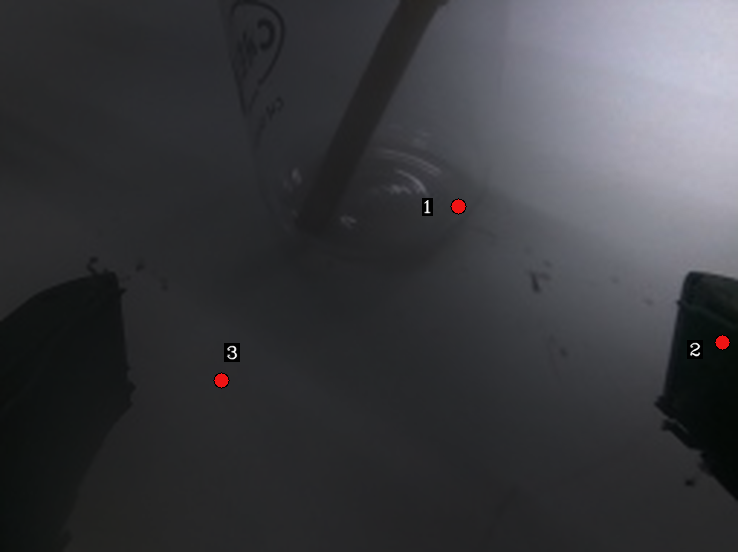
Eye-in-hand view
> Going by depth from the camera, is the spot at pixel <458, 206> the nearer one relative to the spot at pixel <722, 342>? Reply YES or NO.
NO.
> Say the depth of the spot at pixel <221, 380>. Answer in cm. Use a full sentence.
The spot at pixel <221, 380> is at a depth of 15.8cm.
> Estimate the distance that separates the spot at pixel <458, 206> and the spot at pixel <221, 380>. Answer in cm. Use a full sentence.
The direct distance between the spot at pixel <458, 206> and the spot at pixel <221, 380> works out to 8.5cm.
